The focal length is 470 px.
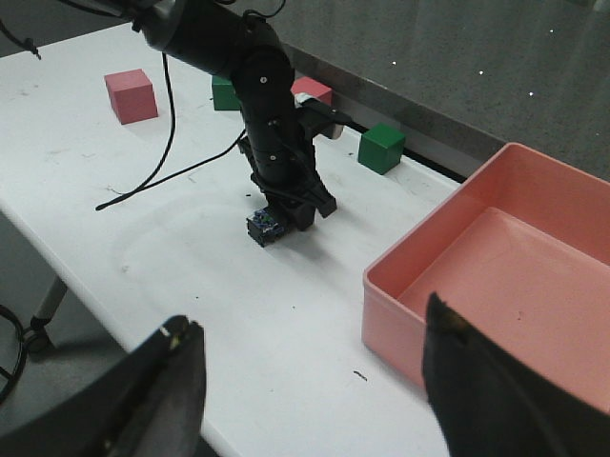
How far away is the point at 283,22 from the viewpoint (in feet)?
2.793

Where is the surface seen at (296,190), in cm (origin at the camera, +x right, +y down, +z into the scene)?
(-0.6, -3.0, 52.3)

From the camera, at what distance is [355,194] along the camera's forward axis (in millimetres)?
658

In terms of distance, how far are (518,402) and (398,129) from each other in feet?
2.206

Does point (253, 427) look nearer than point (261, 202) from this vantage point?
Yes

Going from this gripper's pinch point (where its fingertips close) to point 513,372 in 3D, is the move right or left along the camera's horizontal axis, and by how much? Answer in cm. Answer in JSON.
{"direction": "right", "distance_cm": 3.3}

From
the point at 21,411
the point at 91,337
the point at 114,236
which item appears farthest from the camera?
the point at 91,337

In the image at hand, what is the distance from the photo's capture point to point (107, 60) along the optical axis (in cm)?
90.8

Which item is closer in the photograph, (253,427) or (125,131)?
(253,427)

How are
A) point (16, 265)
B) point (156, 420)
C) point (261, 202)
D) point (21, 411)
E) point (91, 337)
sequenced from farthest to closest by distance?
point (16, 265) → point (91, 337) → point (21, 411) → point (261, 202) → point (156, 420)

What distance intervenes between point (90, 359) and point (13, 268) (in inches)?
16.82

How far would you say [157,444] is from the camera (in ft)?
0.284

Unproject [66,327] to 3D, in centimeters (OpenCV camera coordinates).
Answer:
(-66.4, 31.2, 133.2)

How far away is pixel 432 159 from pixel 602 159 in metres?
0.214

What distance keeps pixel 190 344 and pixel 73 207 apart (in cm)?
57.5

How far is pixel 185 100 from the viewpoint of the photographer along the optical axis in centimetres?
81.9

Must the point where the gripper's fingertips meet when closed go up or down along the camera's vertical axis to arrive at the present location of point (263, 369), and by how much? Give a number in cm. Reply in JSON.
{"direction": "down", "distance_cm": 11.7}

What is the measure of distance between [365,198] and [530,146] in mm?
217

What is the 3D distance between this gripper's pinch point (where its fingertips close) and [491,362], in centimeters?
4.5

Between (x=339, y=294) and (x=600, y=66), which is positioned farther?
(x=600, y=66)

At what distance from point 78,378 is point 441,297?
1069mm

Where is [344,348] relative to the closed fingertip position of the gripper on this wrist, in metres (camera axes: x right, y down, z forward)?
(0.040, 0.103, 0.364)

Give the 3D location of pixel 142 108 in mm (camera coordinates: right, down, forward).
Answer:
(-254, -174, 751)

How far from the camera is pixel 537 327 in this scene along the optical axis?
505mm

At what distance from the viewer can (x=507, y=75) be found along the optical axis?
29.15 inches

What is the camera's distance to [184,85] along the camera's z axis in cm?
85.4

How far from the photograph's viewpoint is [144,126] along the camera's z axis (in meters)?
0.753
